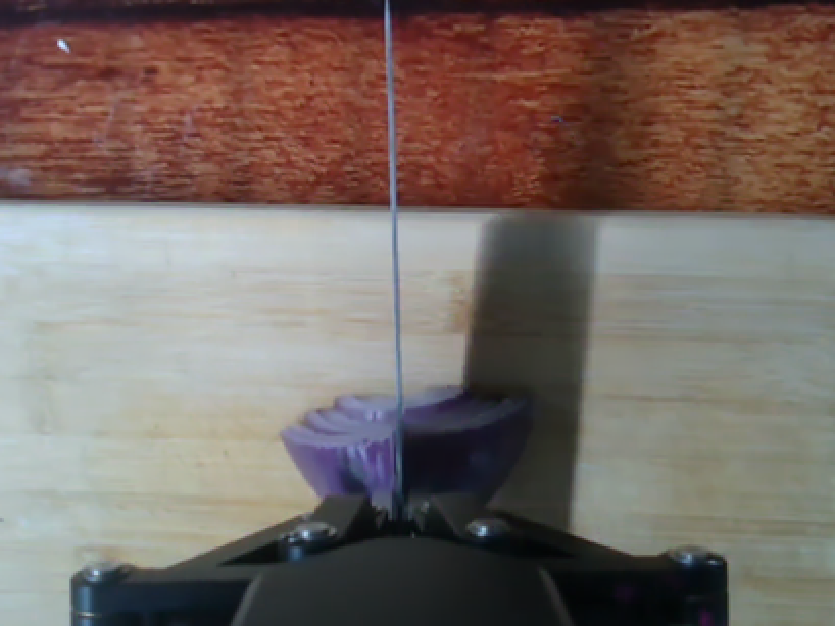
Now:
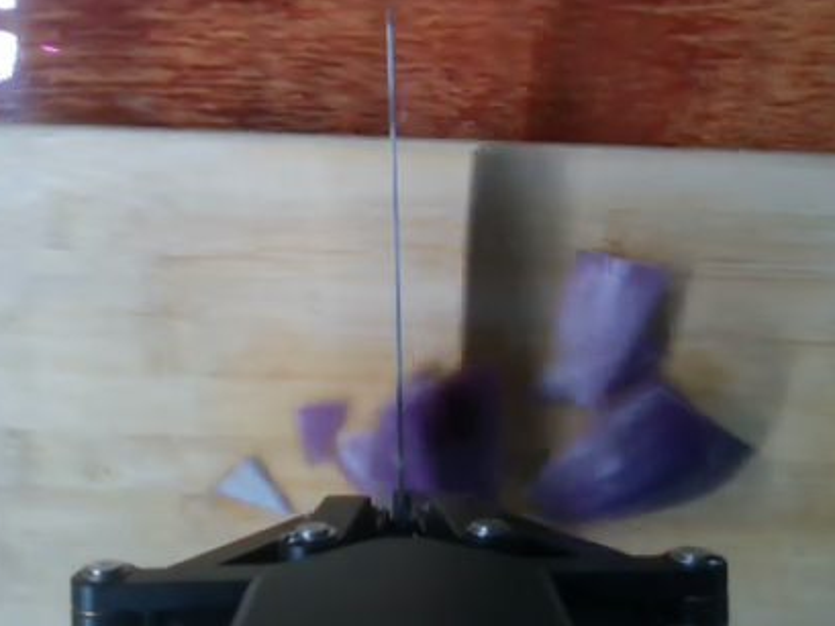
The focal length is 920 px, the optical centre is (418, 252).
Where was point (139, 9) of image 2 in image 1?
[11, 89]
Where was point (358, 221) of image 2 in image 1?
[215, 287]
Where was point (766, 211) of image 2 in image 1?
[606, 270]
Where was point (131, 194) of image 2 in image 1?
[5, 267]
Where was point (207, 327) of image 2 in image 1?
[82, 388]
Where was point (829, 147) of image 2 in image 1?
[677, 203]
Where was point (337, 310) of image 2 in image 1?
[202, 372]
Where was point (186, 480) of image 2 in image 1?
[74, 530]
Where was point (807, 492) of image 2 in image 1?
[664, 541]
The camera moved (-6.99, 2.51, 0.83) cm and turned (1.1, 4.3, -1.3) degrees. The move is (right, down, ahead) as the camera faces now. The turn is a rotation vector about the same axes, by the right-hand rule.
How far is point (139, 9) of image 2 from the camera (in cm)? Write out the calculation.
Same point in image 1: (11, 89)
Lens distortion: small
Corrected for the turn = (11, 89) rotated by (-1.1, -4.3, 1.3) degrees = (-69, 91)
Parallax in x = -69 - 139 = -208 px
Pixels from centre = -69 - 418 = -487 px
Depth = (focal length * move right - pixels from centre * move ahead) / parallax = (920 * (-6.99) - (-487) * 0.83) / (-208) = (-6430.8 - (-404.21)) / (-208) = -6026.59 / (-208) = 29.0 cm
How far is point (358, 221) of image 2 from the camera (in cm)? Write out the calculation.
Same point in image 1: (215, 287)
Lens distortion: small
Corrected for the turn = (215, 287) rotated by (-1.1, -4.3, 1.3) degrees = (140, 300)
Parallax in x = 140 - 358 = -218 px
Pixels from centre = 140 - 418 = -278 px
Depth = (focal length * move right - pixels from centre * move ahead) / parallax = (920 * (-6.99) - (-278) * 0.83) / (-218) = (-6430.8 - (-230.74)) / (-218) = -6200.06 / (-218) = 28.4 cm
